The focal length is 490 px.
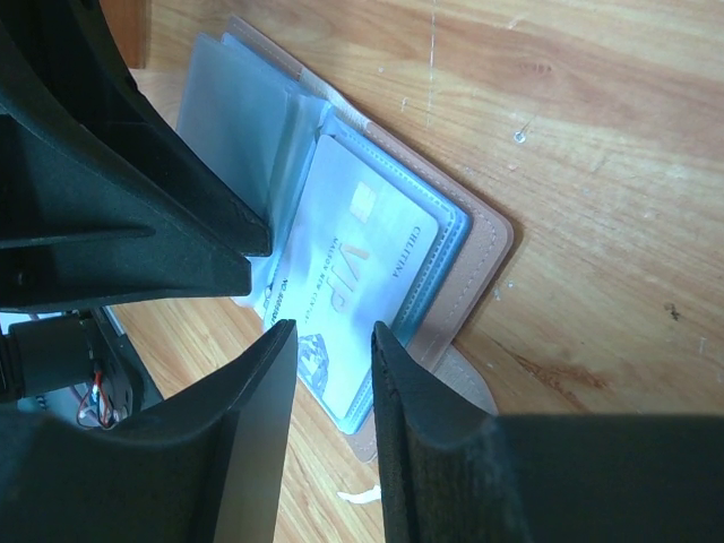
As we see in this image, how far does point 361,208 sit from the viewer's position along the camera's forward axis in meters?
0.151

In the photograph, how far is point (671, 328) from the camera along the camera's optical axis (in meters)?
0.101

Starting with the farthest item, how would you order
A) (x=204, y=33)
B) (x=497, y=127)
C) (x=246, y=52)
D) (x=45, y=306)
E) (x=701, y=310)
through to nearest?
(x=204, y=33)
(x=246, y=52)
(x=45, y=306)
(x=497, y=127)
(x=701, y=310)

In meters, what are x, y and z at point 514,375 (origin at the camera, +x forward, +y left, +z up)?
(0.130, -0.040, -0.027)

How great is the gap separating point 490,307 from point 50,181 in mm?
137

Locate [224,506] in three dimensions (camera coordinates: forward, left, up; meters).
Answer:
(0.066, 0.019, -0.032)

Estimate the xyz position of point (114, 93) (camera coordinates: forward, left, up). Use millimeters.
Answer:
(170, 88, 64)

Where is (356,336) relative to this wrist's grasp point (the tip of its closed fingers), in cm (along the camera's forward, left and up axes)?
(1.2, -0.8, -0.3)

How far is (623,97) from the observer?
0.334 feet

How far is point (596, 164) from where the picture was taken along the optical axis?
0.108 meters

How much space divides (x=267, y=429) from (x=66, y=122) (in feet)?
0.353

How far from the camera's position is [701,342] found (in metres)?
0.098

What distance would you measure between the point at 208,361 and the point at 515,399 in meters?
0.193

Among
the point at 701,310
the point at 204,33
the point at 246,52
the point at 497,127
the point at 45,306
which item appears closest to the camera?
the point at 701,310

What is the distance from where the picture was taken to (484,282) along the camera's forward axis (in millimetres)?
132

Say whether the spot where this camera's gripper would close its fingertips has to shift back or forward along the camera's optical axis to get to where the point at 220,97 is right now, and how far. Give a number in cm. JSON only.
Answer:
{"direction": "forward", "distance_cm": 4.9}

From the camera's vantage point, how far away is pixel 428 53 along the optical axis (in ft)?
0.446

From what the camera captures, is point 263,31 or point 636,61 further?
point 263,31

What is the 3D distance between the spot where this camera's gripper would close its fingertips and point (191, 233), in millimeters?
55

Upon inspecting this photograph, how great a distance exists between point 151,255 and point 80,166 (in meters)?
0.034

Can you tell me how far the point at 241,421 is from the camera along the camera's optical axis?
0.076 meters

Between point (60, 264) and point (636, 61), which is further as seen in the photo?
point (60, 264)

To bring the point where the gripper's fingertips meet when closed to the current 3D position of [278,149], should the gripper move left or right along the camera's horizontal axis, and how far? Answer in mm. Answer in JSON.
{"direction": "left", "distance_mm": 20}

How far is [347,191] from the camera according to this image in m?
0.154

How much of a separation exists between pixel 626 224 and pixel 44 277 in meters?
0.173

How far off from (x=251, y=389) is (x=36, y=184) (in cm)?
11.0

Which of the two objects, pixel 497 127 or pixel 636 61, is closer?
pixel 636 61
